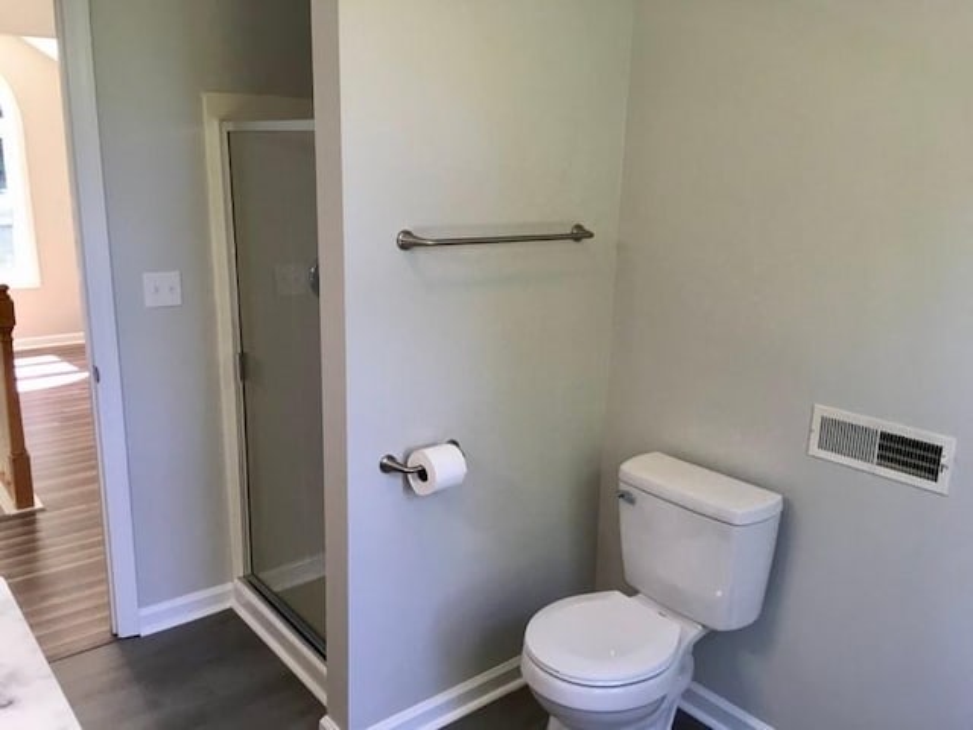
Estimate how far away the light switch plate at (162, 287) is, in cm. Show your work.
Edge pixels: (142, 288), (181, 288)
Actual size ≈ 12.4 cm
Size in the image = 181 − 142 = 39 px
Focal length ≈ 780 px
Distance from the camera = focal length × actual size ÷ size in the image = 780 × 12.4 ÷ 39 = 248.0 cm
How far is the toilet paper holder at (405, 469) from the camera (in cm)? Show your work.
Edge pixels: (381, 471), (462, 452)
Actual size ≈ 21.0 cm
Size in the image = √((462 − 381)² + (471 − 452)²) = 83 px
Distance from the camera = focal length × actual size ÷ size in the image = 780 × 21.0 ÷ 83 = 197.3 cm
